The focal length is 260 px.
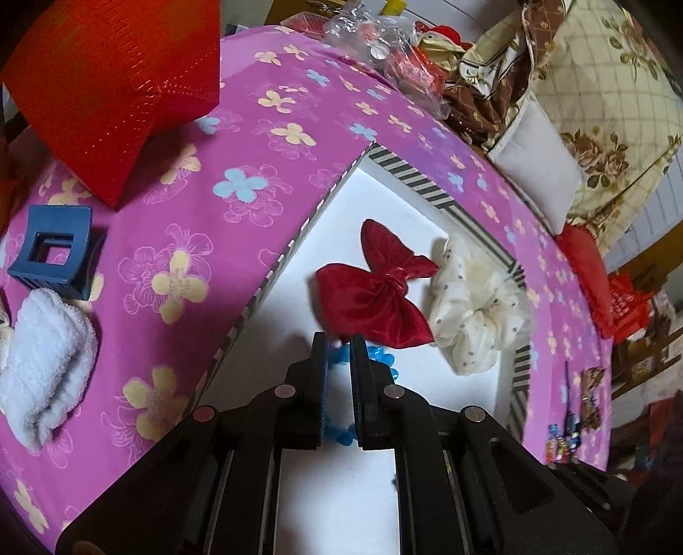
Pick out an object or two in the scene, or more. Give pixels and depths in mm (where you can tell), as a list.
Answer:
- blue bead bracelet [378, 354]
- cream scrunchie [474, 316]: 182 mm
- pink flowered cloth [255, 127]: 218 mm
- red bag [111, 86]
- white towel [46, 363]
- striped box [406, 174]: 235 mm

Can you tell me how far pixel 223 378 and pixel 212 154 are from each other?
17.2 centimetres

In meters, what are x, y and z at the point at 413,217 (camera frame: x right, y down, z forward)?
(0.076, -0.062, 0.249)

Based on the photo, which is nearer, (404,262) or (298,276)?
(298,276)

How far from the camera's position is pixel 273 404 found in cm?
7.2

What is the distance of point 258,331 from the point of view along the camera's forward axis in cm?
14.0

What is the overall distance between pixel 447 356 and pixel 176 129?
29.6 cm

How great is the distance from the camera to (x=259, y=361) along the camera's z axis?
0.133 metres

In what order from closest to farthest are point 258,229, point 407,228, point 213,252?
1. point 213,252
2. point 258,229
3. point 407,228

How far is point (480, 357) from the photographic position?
0.178m

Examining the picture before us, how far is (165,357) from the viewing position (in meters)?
0.113

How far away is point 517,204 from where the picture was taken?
478mm

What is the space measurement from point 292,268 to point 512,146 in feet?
2.772

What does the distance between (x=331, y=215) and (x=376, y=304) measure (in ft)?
0.275

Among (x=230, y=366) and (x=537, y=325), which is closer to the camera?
(x=230, y=366)

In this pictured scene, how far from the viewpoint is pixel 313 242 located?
18.2 centimetres

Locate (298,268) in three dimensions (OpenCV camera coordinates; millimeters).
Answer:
(-25, -7, 168)

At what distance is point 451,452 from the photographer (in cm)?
6.3
